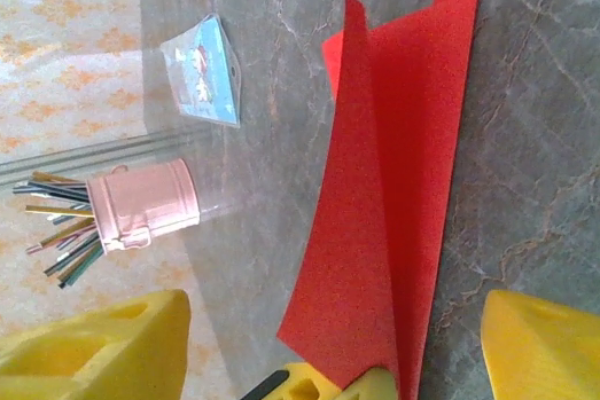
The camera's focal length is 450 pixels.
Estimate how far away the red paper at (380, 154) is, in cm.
16.1
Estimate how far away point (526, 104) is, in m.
0.13
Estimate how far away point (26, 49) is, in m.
0.59
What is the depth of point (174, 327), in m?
0.09
